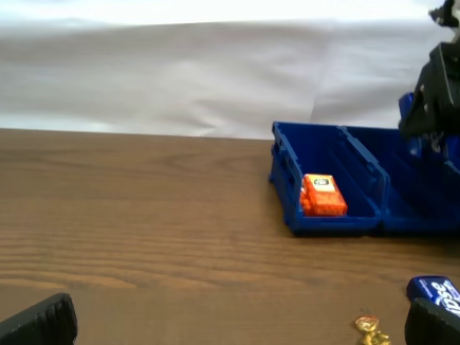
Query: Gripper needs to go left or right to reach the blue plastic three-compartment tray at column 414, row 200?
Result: right
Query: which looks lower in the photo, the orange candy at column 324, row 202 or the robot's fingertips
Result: the robot's fingertips
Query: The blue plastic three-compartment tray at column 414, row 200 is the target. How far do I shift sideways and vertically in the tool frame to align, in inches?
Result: right: 8.7 and down: 5.6
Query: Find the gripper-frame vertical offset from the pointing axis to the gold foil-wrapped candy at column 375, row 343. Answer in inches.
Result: down: 6.4
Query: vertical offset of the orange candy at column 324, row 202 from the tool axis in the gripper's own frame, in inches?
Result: down: 4.3
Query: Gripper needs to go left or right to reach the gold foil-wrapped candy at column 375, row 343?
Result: right
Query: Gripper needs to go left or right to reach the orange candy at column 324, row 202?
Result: right
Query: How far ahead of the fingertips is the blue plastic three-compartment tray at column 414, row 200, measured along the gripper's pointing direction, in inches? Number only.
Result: 13.8
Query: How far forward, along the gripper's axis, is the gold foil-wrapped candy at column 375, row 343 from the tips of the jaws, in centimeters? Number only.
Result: 13.1
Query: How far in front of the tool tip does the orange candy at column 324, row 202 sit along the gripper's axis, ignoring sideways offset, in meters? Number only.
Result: 0.274
